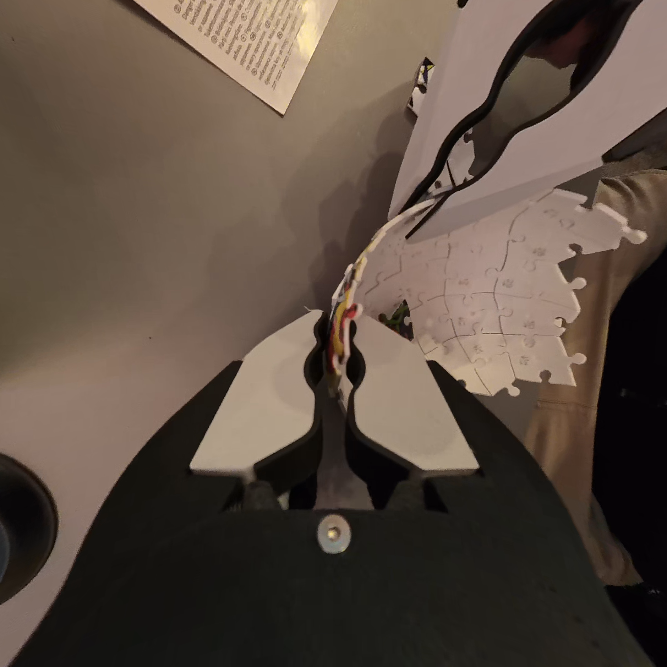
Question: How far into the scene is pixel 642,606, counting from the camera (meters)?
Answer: About 0.303 meters.

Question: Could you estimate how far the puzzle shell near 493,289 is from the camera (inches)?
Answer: About 6.3 inches.

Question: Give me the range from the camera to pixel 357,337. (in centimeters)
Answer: About 10.6 centimeters.

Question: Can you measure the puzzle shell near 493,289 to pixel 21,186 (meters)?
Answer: About 0.223 meters.

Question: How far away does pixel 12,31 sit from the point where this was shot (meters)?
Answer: About 0.110 meters.

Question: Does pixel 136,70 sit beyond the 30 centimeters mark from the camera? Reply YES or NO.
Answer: NO.

